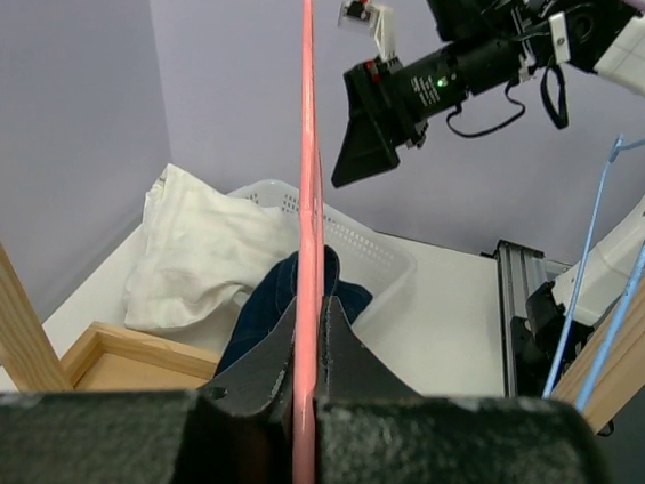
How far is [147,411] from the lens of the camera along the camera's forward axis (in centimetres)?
3.4

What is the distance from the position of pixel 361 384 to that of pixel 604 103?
33.00 inches

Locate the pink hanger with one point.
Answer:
(309,147)

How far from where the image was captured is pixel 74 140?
0.72 m

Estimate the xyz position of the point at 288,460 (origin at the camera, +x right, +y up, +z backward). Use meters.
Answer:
(-0.005, -0.034, -0.069)

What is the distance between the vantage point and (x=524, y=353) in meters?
0.68

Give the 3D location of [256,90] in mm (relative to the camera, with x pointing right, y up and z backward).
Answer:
(-127, 292, -878)

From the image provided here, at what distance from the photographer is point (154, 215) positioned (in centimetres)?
70.1

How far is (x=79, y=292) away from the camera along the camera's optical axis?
28.87 inches

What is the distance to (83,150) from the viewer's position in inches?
29.42

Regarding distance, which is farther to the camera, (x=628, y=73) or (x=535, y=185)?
(x=535, y=185)

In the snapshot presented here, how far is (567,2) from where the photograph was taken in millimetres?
367

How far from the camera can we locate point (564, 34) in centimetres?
36.9

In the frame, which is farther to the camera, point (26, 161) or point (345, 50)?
point (345, 50)

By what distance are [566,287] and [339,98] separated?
1.663ft

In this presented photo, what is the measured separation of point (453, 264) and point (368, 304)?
34.1 cm

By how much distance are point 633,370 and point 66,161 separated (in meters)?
0.77

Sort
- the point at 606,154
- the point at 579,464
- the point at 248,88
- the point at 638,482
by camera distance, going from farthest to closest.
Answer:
the point at 248,88
the point at 606,154
the point at 638,482
the point at 579,464
